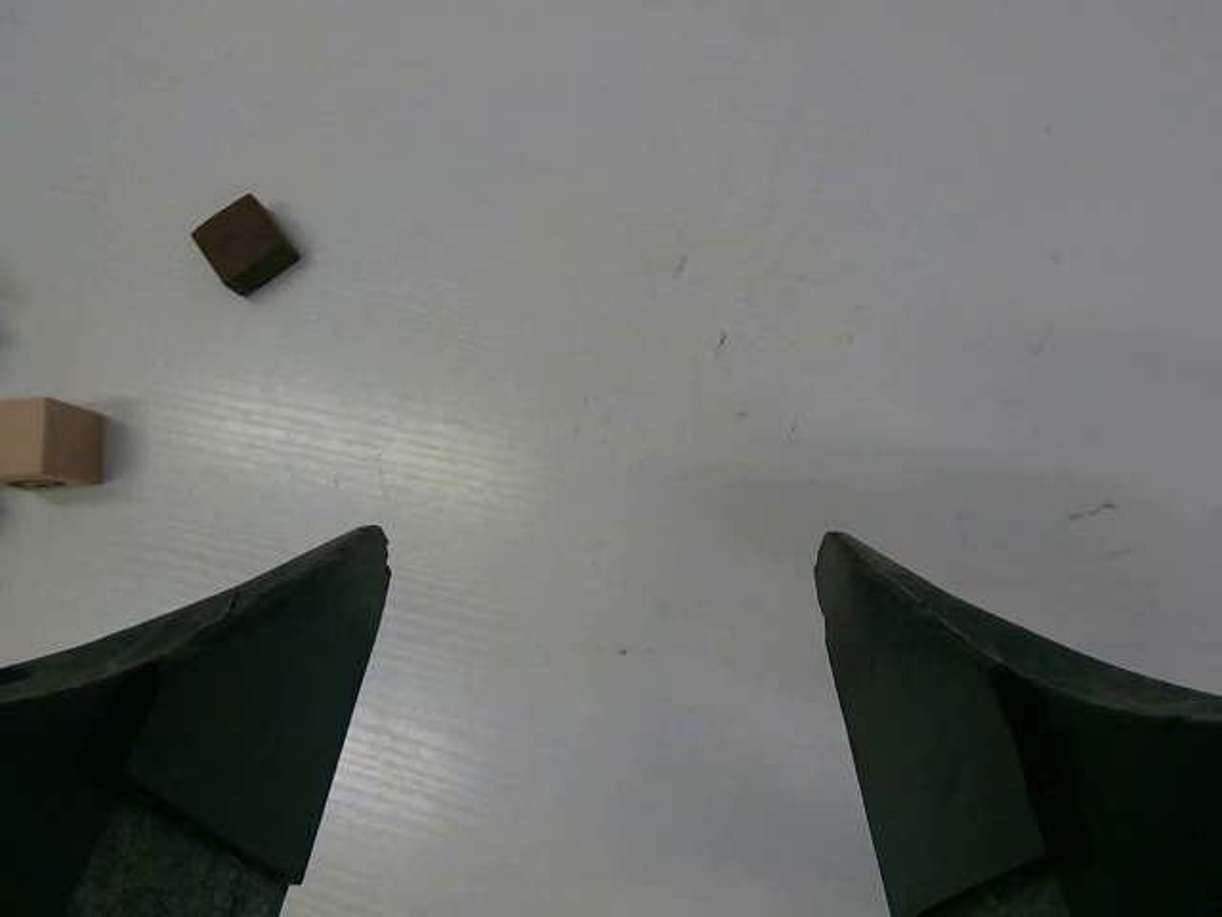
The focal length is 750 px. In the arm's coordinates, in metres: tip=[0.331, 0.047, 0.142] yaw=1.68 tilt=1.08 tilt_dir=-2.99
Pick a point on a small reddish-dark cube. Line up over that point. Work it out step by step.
Small reddish-dark cube: pixel (249, 249)
Spot straight below the gripper: (640, 577)
Offset right in the image ≈ -0.153 m
Offset up in the image ≈ 0.125 m
Image right, in the arm's axes = (cos(yaw), sin(yaw)) = (cos(1.68), sin(1.68)) = (-0.109, 0.994)
Image up, in the arm's axes = (-sin(yaw), cos(yaw)) = (-0.994, -0.109)
Move = offset right * image right + offset up * image up = -0.153 * (-0.109, 0.994) + 0.125 * (-0.994, -0.109) = (-0.108, -0.166) m
Target = tip + move = (0.331, 0.047) + (-0.108, -0.166) = (0.223, -0.119) m
Length of the move = sqrt((-0.108)^2 + (-0.166)^2) = 0.198 m
Lined up already (within 0.02 m)? 0.198 >= 0.02, so no
